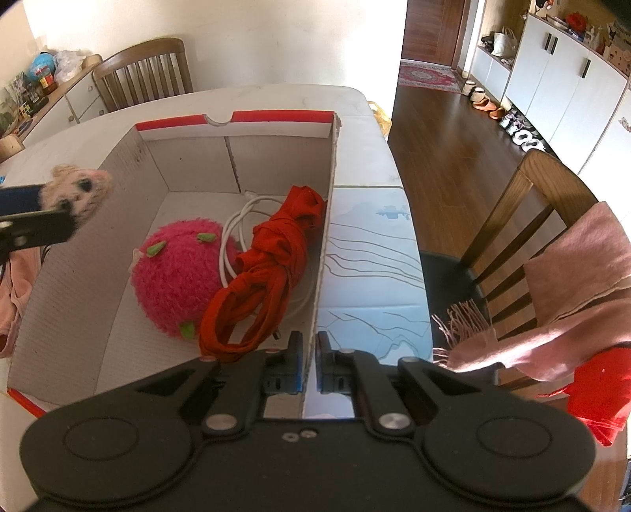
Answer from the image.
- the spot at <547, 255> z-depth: 14 in.
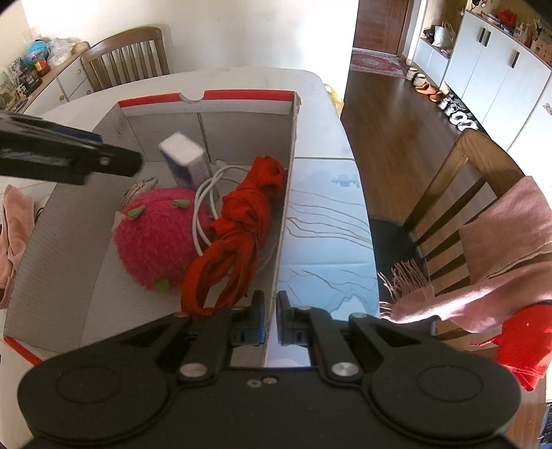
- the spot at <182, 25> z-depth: 31 in.
